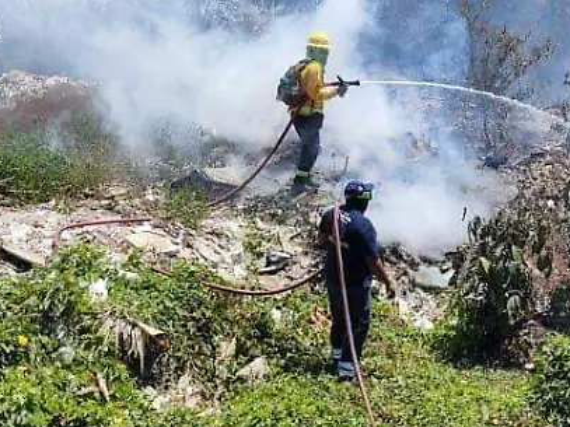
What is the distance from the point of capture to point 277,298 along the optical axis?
9.25 m

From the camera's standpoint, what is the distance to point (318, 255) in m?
10.6

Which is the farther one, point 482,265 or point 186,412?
point 482,265

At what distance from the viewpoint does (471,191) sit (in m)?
13.1

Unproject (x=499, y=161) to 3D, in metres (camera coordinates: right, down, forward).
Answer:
(3.24, -0.79, 14.40)

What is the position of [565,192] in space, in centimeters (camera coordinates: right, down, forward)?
(300, -23, 1020)

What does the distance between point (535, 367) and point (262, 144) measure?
718 centimetres

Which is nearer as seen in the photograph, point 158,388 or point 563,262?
point 158,388

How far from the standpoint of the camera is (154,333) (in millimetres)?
7858

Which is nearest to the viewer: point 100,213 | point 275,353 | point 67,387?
point 67,387

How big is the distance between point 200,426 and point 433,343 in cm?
317

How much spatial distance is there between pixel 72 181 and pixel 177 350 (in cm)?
439

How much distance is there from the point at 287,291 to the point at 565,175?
13.8 feet

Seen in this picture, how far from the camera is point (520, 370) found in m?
8.78

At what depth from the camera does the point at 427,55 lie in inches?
781

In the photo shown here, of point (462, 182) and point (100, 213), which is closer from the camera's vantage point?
point (100, 213)

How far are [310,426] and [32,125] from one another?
9.08 metres

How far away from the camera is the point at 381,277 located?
839 centimetres

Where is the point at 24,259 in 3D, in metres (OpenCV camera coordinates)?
(-2.42, 0.42, 9.23)

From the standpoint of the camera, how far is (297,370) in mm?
8242

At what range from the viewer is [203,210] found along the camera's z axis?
11.4 metres

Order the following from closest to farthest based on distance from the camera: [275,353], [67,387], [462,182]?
[67,387]
[275,353]
[462,182]

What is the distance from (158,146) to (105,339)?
6985 mm
